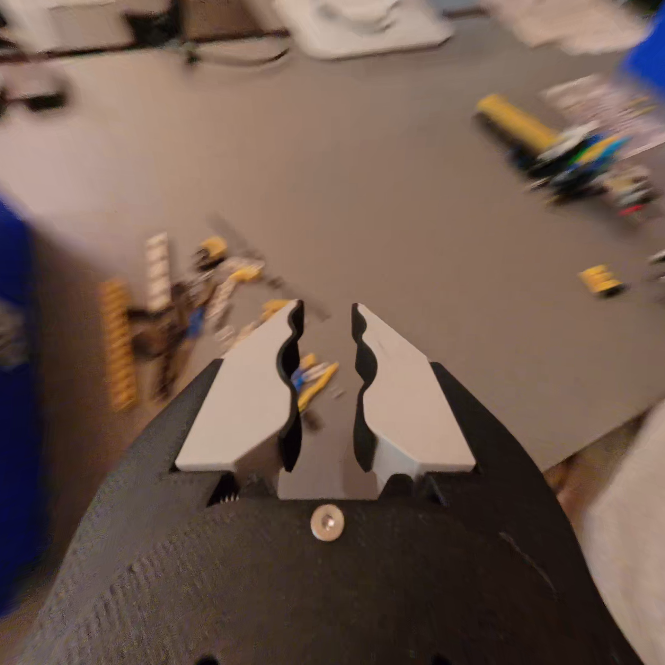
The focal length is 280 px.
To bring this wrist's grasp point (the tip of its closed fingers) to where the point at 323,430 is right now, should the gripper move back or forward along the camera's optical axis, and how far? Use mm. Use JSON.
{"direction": "forward", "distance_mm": 48}

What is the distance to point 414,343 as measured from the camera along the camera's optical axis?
0.232 m

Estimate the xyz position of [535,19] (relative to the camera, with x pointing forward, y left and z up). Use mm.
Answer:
(469, -342, 527)

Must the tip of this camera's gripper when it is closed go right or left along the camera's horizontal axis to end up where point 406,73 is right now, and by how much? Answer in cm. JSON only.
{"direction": "right", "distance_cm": 10.0}

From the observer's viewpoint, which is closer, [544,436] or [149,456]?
[149,456]

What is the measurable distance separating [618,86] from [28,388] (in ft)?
2.555

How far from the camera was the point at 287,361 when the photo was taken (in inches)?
3.93

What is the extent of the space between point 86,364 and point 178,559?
0.719 feet

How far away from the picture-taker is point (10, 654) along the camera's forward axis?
14.7 centimetres

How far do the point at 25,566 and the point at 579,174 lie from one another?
53.0cm

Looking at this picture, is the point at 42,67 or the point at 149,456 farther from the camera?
the point at 42,67

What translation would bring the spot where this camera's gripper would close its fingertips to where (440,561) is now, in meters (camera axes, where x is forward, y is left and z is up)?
(-0.107, -0.018, -0.052)

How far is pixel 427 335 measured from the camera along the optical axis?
0.774 feet

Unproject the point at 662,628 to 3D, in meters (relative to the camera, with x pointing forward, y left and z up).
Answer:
(0.162, -0.191, -0.172)

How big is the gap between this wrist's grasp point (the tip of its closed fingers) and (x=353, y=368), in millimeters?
81

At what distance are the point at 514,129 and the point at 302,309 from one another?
0.372 metres

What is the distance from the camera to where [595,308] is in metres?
0.262

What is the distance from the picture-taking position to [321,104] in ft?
1.098

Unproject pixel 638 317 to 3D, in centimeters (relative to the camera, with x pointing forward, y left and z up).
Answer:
(26.2, -28.7, 1.4)

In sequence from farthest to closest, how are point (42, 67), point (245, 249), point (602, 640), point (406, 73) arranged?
point (406, 73)
point (42, 67)
point (245, 249)
point (602, 640)

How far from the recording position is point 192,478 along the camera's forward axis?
0.199 feet

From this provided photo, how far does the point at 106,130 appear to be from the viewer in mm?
285

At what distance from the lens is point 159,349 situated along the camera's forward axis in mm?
207

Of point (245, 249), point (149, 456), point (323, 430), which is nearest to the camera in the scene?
point (149, 456)

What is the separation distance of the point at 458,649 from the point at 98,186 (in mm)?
369

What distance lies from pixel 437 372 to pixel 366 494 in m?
0.138

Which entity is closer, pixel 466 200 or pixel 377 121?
pixel 466 200
